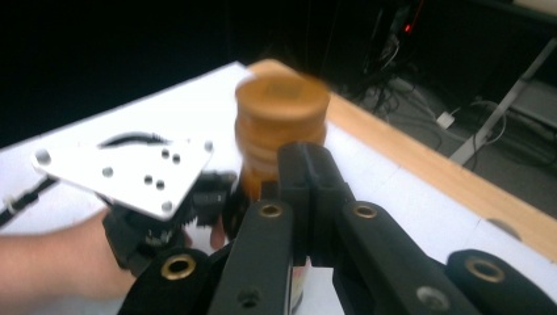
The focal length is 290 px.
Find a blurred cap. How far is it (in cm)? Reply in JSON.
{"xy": [283, 109], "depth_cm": 11.0}
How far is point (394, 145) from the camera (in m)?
0.487
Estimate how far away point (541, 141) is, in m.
1.542
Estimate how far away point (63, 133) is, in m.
0.436
